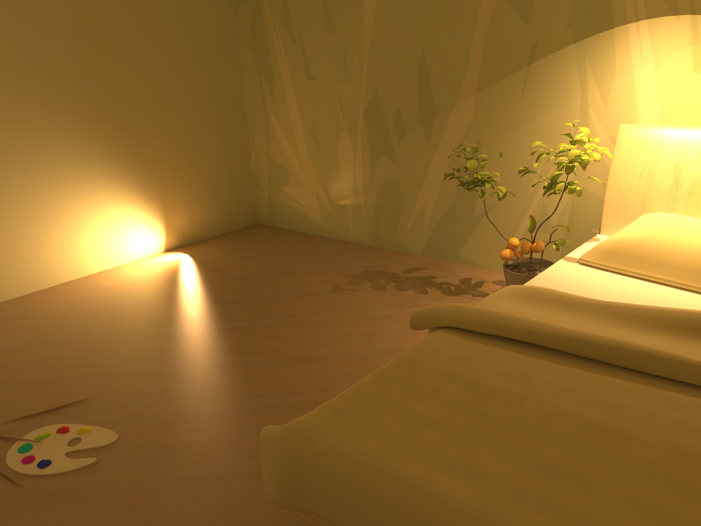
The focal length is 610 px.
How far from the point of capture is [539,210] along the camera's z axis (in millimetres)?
3361

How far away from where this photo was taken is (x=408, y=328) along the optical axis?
9.72ft

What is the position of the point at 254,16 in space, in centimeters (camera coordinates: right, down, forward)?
(-69, -178, 437)

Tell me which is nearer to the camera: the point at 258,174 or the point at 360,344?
the point at 360,344

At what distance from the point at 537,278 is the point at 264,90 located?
9.31 ft

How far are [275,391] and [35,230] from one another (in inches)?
83.9

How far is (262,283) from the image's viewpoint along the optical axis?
3.65 meters

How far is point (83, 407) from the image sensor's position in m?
2.42

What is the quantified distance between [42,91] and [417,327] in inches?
112

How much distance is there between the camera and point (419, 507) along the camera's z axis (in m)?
1.22

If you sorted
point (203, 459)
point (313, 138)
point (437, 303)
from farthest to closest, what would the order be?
point (313, 138), point (437, 303), point (203, 459)

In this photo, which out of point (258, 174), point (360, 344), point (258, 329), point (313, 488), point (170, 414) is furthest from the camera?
point (258, 174)

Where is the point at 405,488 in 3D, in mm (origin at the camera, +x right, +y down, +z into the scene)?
(114, 469, 1261)

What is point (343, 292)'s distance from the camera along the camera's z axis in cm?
346

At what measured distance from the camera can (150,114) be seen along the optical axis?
13.5ft

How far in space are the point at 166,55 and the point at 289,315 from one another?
2145mm

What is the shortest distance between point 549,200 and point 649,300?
4.00ft

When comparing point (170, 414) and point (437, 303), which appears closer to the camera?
point (170, 414)

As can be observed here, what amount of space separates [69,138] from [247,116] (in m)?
1.41

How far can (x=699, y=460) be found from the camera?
129 cm

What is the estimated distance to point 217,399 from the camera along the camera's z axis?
243cm

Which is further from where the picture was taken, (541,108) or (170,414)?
(541,108)

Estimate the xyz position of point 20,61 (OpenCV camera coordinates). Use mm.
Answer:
(-1873, -1146, 3450)
